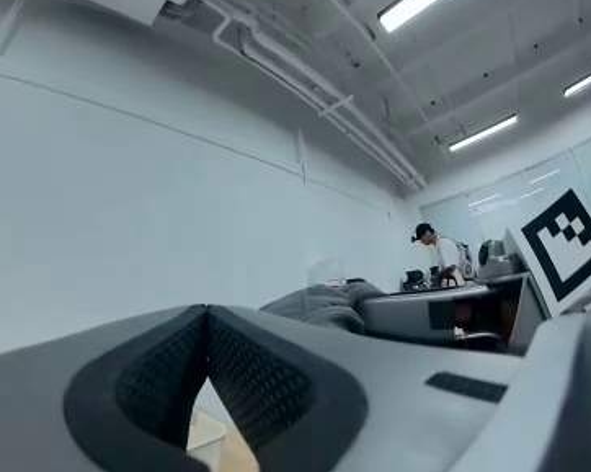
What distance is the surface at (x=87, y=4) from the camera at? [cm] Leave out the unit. 86.3
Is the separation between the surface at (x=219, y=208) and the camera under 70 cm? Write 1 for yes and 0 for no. 0
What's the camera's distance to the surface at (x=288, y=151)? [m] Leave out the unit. 2.378
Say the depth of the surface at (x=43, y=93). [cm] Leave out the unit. 68.9
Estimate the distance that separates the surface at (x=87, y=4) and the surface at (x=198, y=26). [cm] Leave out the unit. 99.8
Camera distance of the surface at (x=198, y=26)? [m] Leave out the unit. 1.589
